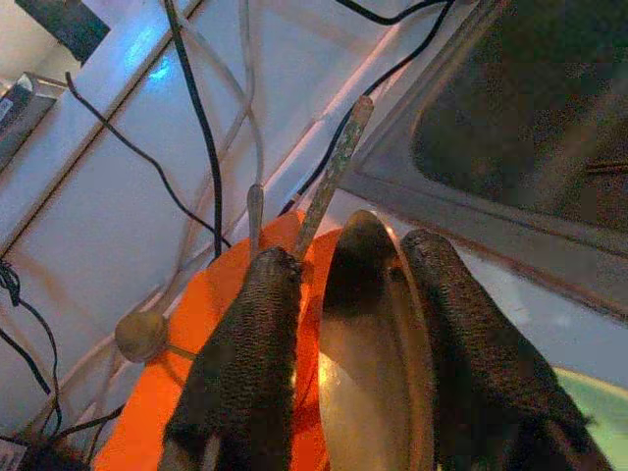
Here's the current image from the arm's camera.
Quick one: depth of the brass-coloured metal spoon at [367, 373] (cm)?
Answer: 14.1
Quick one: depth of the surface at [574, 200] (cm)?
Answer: 37.1
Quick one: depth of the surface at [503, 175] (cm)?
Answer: 37.1
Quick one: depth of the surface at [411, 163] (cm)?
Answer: 30.0
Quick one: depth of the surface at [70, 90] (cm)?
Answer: 33.7
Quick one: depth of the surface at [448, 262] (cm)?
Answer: 8.2
